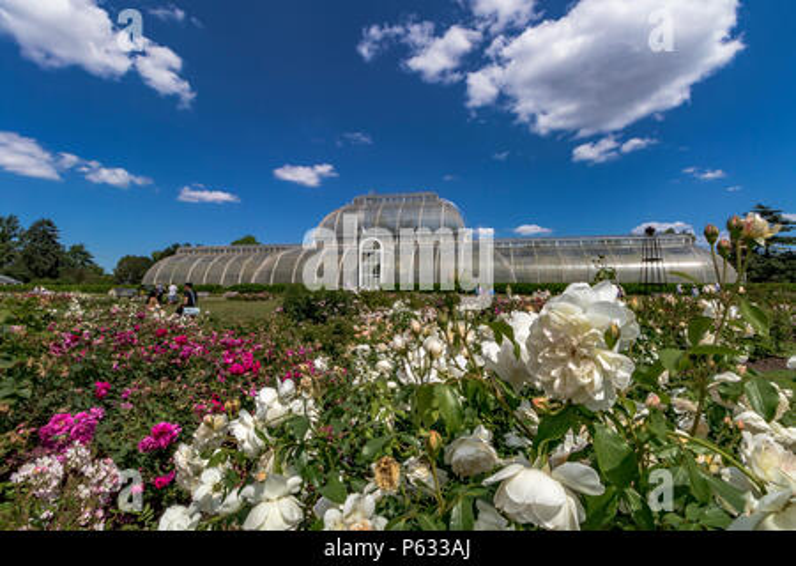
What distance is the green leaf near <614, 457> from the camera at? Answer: 0.371 m.
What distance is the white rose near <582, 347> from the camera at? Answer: 0.372 m.
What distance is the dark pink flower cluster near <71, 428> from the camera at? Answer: 0.670 m.
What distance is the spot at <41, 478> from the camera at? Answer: 0.567 m.
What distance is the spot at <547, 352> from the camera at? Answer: 0.374 m.
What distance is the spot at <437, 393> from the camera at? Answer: 0.399 m.
